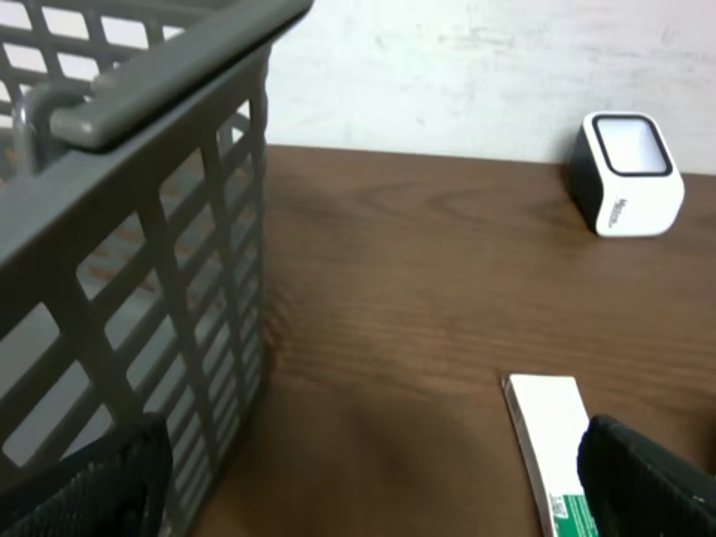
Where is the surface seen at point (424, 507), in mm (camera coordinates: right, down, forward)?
(43, 154, 309)

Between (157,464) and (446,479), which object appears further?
(446,479)

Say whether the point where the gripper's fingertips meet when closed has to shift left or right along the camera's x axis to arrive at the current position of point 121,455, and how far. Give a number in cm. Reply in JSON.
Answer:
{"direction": "left", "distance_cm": 4.0}

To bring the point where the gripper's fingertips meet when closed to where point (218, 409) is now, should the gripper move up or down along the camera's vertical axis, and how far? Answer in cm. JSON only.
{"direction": "down", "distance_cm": 4.0}

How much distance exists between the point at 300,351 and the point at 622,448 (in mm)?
328

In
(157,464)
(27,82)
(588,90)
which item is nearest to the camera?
(157,464)

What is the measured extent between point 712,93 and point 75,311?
0.653 m

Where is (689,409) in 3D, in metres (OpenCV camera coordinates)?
(0.256, 0.109, 0.362)

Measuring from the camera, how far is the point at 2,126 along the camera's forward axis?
0.314 m

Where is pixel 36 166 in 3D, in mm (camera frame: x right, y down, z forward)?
(-61, -19, 93)

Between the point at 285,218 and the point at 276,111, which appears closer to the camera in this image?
the point at 285,218

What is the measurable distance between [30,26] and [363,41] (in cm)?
33.9

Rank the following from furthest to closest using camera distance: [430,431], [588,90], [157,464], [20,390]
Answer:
[588,90] → [430,431] → [20,390] → [157,464]

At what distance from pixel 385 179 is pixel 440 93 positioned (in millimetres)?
119

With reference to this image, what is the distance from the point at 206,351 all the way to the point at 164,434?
0.122 metres

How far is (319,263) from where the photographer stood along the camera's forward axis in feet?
1.526

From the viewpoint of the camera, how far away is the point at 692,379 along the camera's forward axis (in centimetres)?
38.0

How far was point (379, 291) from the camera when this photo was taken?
44.1cm

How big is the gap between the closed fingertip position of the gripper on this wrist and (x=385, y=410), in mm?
272

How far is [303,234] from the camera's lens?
19.42 inches

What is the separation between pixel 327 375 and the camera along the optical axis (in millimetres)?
378

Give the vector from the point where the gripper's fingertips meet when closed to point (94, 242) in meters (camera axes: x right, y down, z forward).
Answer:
(-0.067, -0.040, 0.027)

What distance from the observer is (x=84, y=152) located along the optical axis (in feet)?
0.327

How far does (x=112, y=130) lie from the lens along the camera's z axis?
0.320 ft

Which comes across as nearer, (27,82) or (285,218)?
(27,82)

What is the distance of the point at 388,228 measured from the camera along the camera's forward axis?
505 millimetres

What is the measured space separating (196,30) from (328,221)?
382 millimetres
